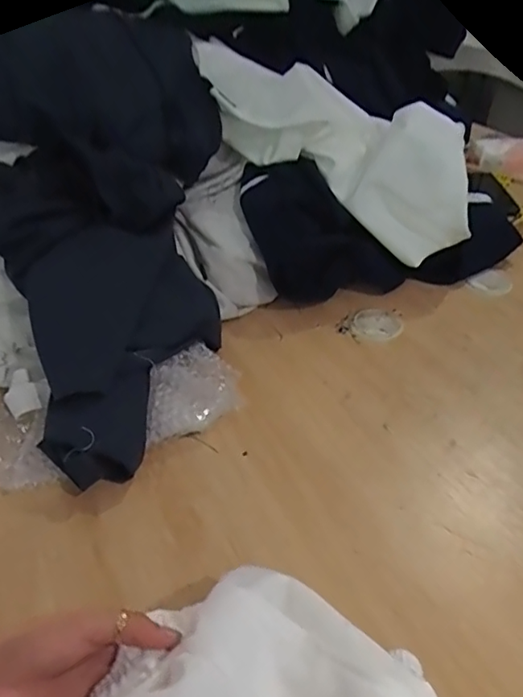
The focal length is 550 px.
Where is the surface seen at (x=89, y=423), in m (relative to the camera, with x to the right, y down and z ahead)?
(-0.157, 0.069, 0.507)

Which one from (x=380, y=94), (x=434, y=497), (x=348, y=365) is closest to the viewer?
(x=434, y=497)

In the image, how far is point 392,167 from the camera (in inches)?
27.01

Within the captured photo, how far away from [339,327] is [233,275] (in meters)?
0.15

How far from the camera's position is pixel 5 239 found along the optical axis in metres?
0.64

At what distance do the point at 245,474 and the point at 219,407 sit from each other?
80 mm

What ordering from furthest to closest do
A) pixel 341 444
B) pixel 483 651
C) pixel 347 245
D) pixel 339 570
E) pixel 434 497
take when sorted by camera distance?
pixel 347 245
pixel 341 444
pixel 434 497
pixel 339 570
pixel 483 651

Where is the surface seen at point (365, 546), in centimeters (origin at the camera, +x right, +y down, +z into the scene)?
(8.9, 16.9, 47.3)

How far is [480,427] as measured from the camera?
1.899 ft

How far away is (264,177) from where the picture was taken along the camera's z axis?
2.395 feet

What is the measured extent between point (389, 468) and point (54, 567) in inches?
12.41

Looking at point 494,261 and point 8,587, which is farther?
point 494,261

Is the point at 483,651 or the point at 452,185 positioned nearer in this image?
the point at 483,651

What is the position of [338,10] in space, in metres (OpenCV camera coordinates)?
(0.113, -0.498, 0.817)

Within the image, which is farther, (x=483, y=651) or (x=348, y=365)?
(x=348, y=365)

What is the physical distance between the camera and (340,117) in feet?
2.39

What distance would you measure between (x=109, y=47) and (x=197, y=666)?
81.4 cm

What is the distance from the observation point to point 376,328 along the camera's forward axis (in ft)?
2.31

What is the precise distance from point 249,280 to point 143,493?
316mm

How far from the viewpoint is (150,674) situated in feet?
1.06

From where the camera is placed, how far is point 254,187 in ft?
2.38

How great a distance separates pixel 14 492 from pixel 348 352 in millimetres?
392

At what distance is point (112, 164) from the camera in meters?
0.67
